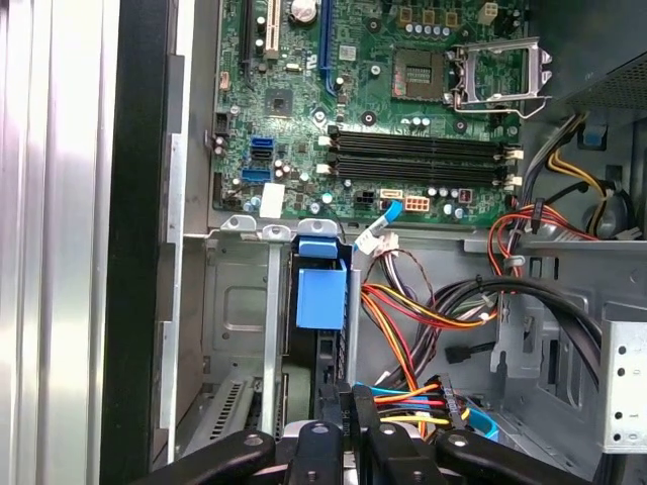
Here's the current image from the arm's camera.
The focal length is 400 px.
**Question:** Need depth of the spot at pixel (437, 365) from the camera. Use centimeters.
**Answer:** 33.9 centimeters or so.

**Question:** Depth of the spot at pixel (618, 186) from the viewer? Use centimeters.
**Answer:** Depth: 33.7 centimeters.

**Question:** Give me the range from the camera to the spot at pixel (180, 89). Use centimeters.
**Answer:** 16.1 centimeters, roughly.

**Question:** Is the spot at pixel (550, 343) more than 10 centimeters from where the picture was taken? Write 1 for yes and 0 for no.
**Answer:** 1

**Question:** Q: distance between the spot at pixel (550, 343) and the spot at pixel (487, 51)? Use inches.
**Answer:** Estimated: 9.7 inches.

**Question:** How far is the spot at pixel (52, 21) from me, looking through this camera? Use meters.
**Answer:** Roughly 0.319 meters from the viewpoint.

